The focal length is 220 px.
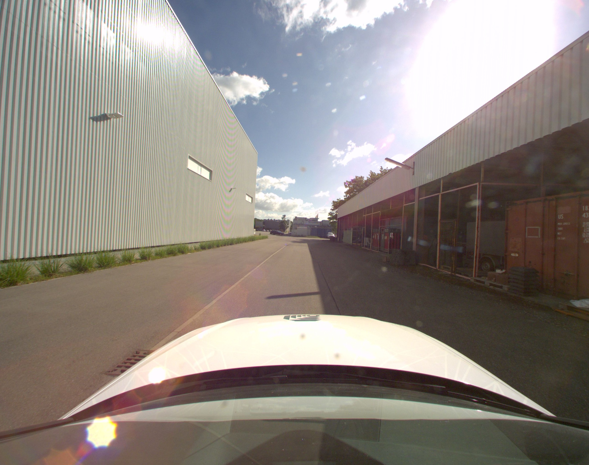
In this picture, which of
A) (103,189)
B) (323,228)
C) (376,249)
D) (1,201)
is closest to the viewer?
(1,201)

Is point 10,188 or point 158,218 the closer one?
point 10,188

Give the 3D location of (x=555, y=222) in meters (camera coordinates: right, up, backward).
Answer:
(6.56, 0.22, -5.63)

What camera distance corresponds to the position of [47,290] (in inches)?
183

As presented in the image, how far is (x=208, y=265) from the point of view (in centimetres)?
895

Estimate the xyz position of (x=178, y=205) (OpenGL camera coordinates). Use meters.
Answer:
(-8.27, 1.77, -15.11)

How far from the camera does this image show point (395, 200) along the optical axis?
24.3 meters

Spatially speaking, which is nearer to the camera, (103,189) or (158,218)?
(103,189)

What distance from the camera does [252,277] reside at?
7453mm

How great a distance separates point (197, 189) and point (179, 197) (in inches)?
101

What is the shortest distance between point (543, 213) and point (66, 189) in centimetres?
1527

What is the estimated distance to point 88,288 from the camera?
506cm

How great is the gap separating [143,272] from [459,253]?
11.9 m

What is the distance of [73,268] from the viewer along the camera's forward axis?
6.26 m

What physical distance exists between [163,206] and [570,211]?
17027mm

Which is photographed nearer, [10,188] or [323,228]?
[10,188]

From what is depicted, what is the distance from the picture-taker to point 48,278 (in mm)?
5374

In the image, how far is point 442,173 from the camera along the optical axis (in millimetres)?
8988

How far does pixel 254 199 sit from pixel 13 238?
31.5 m

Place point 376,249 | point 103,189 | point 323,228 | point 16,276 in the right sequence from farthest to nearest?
point 323,228 → point 376,249 → point 103,189 → point 16,276

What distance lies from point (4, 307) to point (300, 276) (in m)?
6.35

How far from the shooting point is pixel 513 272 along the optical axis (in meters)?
5.83

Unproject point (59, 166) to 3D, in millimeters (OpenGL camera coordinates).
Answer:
(-8473, 2260, -7814)
